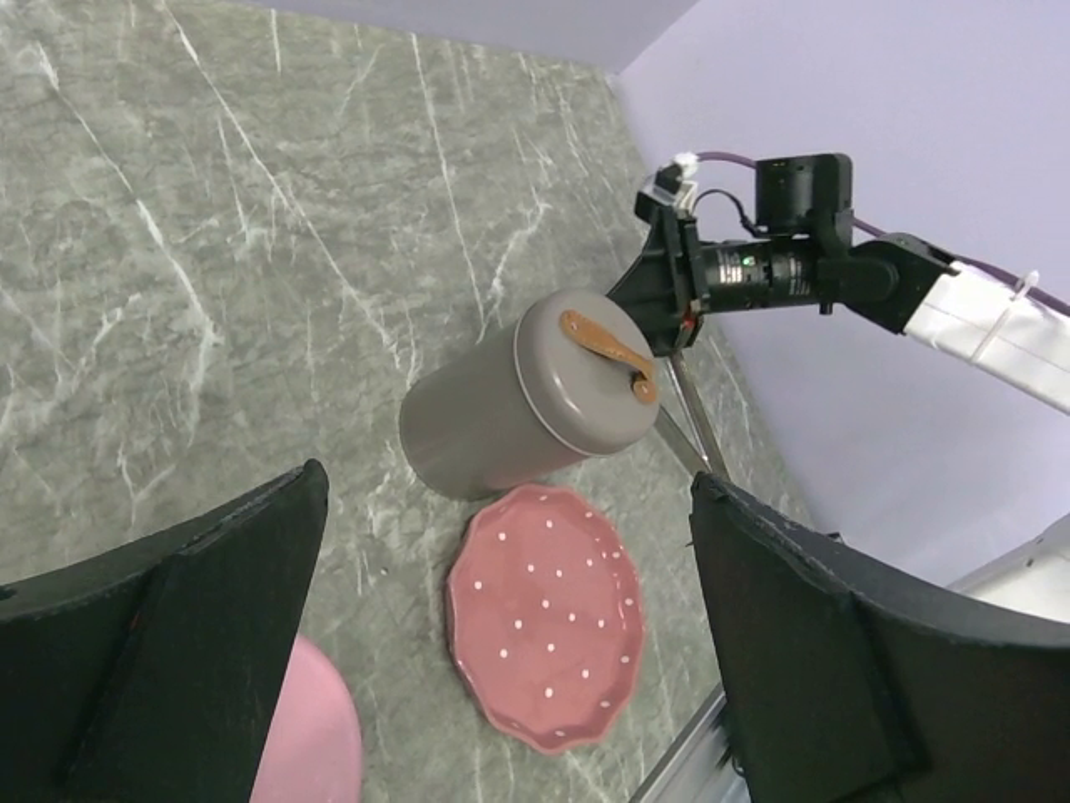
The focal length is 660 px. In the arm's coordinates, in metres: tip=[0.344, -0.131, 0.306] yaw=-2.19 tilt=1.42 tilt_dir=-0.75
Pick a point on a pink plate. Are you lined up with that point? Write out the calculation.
Pink plate: at (544, 611)
Where the gripper would land if it went straight down: (177, 630)
Offset right in the image ≈ 0.254 m
Offset up in the image ≈ 0.042 m
Image right, in the arm's axes = (cos(yaw), sin(yaw)) = (cos(-2.19), sin(-2.19)) = (-0.580, -0.814)
Image up, in the arm's axes = (-sin(yaw), cos(yaw)) = (0.814, -0.580)
Move = offset right · image right + offset up · image up = 0.254 · (-0.580, -0.814) + 0.042 · (0.814, -0.580) = (-0.113, -0.231) m
Target = tip + move = (0.344, -0.131) + (-0.113, -0.231) = (0.231, -0.362) m
Length of the move = √((-0.113)² + (-0.231)²) = 0.257 m
Lined up (within 0.02 m)? 0.257 ≥ 0.02, so no
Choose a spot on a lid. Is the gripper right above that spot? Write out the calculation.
Lid: at (580, 397)
Where the gripper would land if it went straight down: (177, 630)
Offset right in the image ≈ 0.150 m
Offset up in the image ≈ 0.130 m
Image right, in the arm's axes = (cos(yaw), sin(yaw)) = (cos(-2.19), sin(-2.19)) = (-0.580, -0.814)
Image up, in the arm's axes = (-sin(yaw), cos(yaw)) = (0.814, -0.580)
Move = offset right · image right + offset up · image up = 0.150 · (-0.580, -0.814) + 0.130 · (0.814, -0.580) = (0.019, -0.197) m
Target = tip + move = (0.344, -0.131) + (0.019, -0.197) = (0.363, -0.328) m
Length of the move = √(0.019² + (-0.197)²) = 0.198 m
Lined up (within 0.02 m)? 0.198 ≥ 0.02, so no
